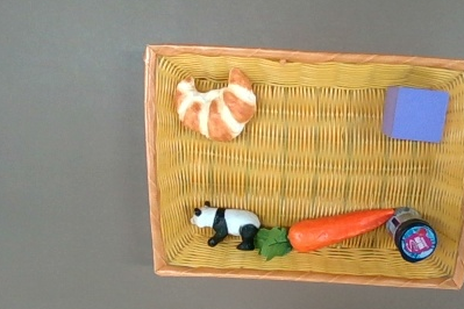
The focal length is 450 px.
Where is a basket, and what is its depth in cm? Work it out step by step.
Position in the image: (312, 155)
Edge pixels: (302, 279), (313, 52)
Apparent size = sqrt((313 - 302)**2 + (279 - 52)**2) = 227 px
Physical size ~ 27.9 cm
Depth = focal length * physical size / apparent size = 450 * 27.9 / 227 = 55.3 cm
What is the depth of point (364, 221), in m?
0.597
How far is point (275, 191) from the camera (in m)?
0.613
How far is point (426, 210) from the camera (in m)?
0.608
